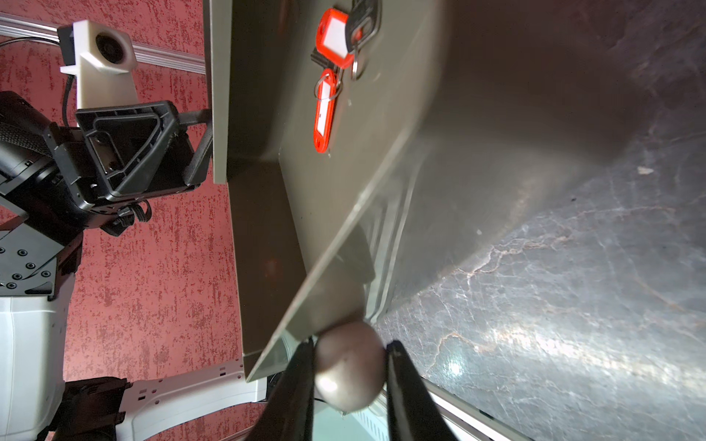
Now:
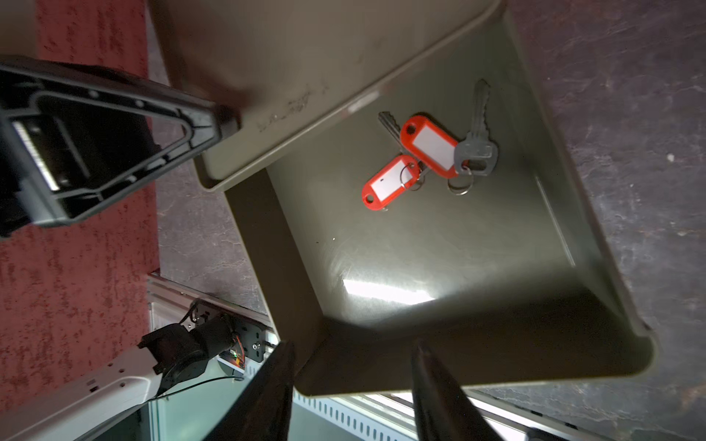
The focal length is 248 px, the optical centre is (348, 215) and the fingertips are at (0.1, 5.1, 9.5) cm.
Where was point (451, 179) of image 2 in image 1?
[353, 68]
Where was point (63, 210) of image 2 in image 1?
[110, 185]
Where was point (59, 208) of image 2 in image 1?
[109, 185]
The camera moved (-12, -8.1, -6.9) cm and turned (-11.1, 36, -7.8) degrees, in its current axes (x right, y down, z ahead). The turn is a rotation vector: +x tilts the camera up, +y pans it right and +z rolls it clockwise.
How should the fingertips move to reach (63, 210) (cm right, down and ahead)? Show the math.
Same point in image 1: (110, 185)
Lens distortion: small
Corrected for the turn = (110, 185) rotated by (11.1, -36, 7.8) degrees = (-1250, -275)
Parallax in x = -1250 - 63 = -1313 px
Pixels from centre = -1250 - 348 = -1598 px
Depth = (focal length · move right - pixels from centre · move ahead) / parallax = (248 · (-12) - (-1598) · (-6.9)) / (-1313) = (-2976 - 11026.2) / (-1313) = -14002.2 / (-1313) = 10.7 cm
Right of the camera = (x - centre x) · depth / focal length = (63 - 348) · 10.7 / 248 = -12.3 cm
Down from the camera = (y - centre y) · depth / focal length = (210 - 215) · 10.7 / 248 = -0.2 cm
Offset = (right, down, depth) - fingertips = (-12.3, -0.2, 10.7) - (0.1, 5.1, 9.5) = (-12.4, -5.3, 1.2) cm
Between the fingers? no
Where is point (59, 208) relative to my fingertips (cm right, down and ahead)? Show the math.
Same point in image 1: (109, 185)
Lens distortion: small
Corrected for the turn = (109, 185) rotated by (11.1, -36, 7.8) degrees = (-1273, -281)
Parallax in x = -1273 - 59 = -1332 px
Pixels from centre = -1273 - 348 = -1621 px
Depth = (focal length · move right - pixels from centre · move ahead) / parallax = (248 · (-12) - (-1621) · (-6.9)) / (-1332) = (-2976 - 11184.9) / (-1332) = -14160.9 / (-1332) = 10.6 cm
Right of the camera = (x - centre x) · depth / focal length = (59 - 348) · 10.6 / 248 = -12.4 cm
Down from the camera = (y - centre y) · depth / focal length = (208 - 215) · 10.6 / 248 = -0.3 cm
Offset = (right, down, depth) - fingertips = (-12.4, -0.3, 10.6) - (0.1, 5.1, 9.5) = (-12.5, -5.4, 1.1) cm
Between the fingers? no
